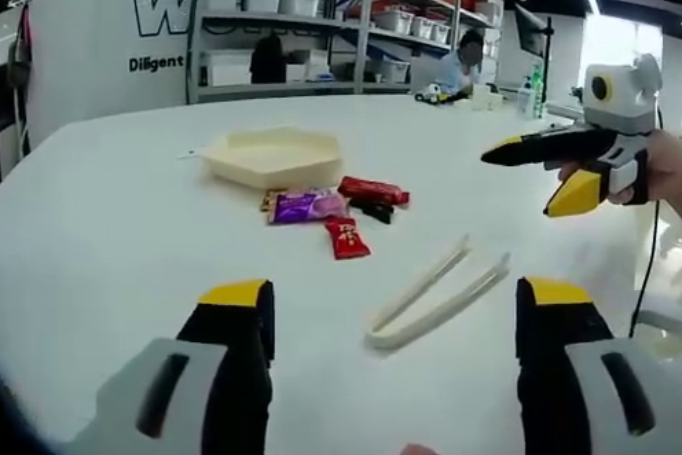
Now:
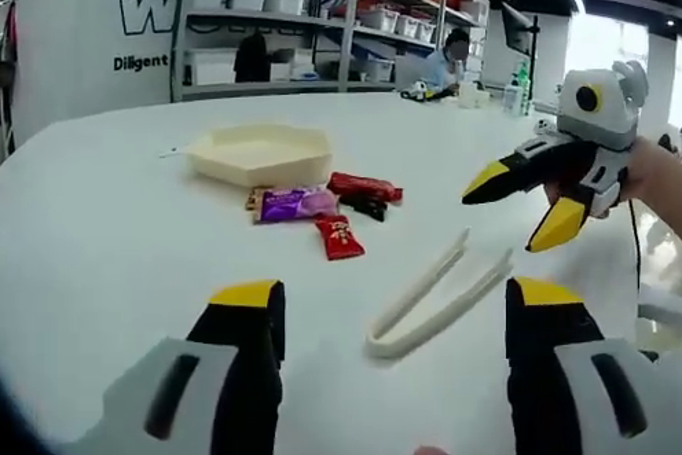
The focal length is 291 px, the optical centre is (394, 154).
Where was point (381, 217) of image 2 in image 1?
[388, 220]
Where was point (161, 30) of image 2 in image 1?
[177, 32]
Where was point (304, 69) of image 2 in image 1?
[319, 70]
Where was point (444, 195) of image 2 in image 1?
[451, 198]
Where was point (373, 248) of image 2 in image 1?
[379, 249]
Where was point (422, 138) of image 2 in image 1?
[434, 141]
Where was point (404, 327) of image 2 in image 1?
[403, 321]
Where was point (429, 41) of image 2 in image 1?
[444, 43]
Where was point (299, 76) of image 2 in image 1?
[314, 77]
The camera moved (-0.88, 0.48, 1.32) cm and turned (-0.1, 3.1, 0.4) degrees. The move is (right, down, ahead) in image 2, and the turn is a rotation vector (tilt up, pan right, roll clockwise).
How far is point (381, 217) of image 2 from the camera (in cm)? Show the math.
In image 1: (388, 220)
Lens distortion: small
Without the rotation = (388, 220) rotated by (0.1, -3.1, -0.4) degrees = (373, 220)
Shift in x = 373 - 381 = -8 px, too small to triangulate
Depth by eye ≈ 27.5 cm
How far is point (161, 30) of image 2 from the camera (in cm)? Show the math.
In image 1: (177, 32)
Lens distortion: too large to triangulate
Depth by eye ≈ 168.6 cm
